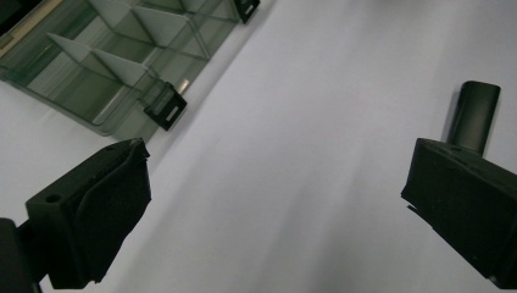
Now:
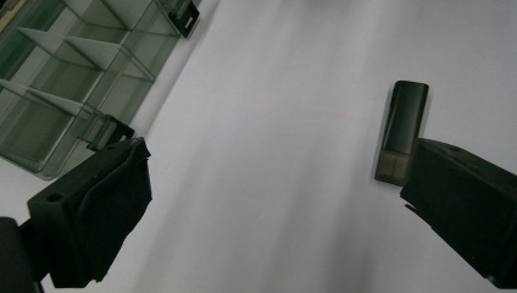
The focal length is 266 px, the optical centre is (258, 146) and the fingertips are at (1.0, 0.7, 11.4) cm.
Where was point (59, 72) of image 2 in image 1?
[112, 44]
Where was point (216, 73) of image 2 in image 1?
[273, 60]
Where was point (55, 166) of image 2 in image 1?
[114, 122]
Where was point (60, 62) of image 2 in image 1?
[115, 35]
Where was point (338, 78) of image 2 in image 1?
[402, 75]
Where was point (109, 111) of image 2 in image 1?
[168, 80]
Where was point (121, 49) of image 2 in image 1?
[189, 22]
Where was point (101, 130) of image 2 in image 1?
[159, 96]
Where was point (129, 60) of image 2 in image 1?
[193, 35]
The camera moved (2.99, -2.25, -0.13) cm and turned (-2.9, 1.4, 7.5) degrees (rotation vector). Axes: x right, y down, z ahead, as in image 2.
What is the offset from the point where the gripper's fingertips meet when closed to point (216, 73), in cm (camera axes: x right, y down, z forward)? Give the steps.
In image 1: (273, 60)
Lens distortion: small
Without the rotation = (273, 60) rotated by (2.9, -1.4, -7.5) degrees = (254, 44)
Shift in x = 254 - 216 = 38 px
Pixels from centre = 254 - 258 = -4 px
Depth = (focal length · move right - pixels from centre · move ahead) / shift = (266 · 2.99 - (-4) · (-0.13)) / 38 = (795.34 - 0.52) / 38 = 794.82 / 38 = 20.9 cm
Right of the camera = (x - centre x) · depth / focal length = (216 - 258) · 20.9 / 266 = -3.3 cm
Down from the camera = (y - centre y) · depth / focal length = (73 - 146) · 20.9 / 266 = -5.7 cm
From the fingertips = (right, down, depth) - fingertips = (-3.3, -5.7, 20.9) - (1.0, 0.7, 11.4) = (-4.3, -6.4, 9.5) cm
Between the fingers? no
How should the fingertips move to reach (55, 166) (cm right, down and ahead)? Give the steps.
In image 1: (114, 122)
Lens distortion: small
Without the rotation = (114, 122) rotated by (2.9, -1.4, -7.5) degrees = (102, 128)
Shift in x = 102 - 55 = 47 px
Pixels from centre = 102 - 258 = -156 px
Depth = (focal length · move right - pixels from centre · move ahead) / shift = (266 · 2.99 - (-156) · (-0.13)) / 47 = (795.34 - 20.28) / 47 = 775.06 / 47 = 16.5 cm
Right of the camera ≈ -12.8 cm
Down from the camera ≈ 1.3 cm
From the fingertips = (right, down, depth) - fingertips = (-12.8, 1.3, 16.5) - (1.0, 0.7, 11.4) = (-13.8, 0.6, 5.1) cm
Between the fingers? no
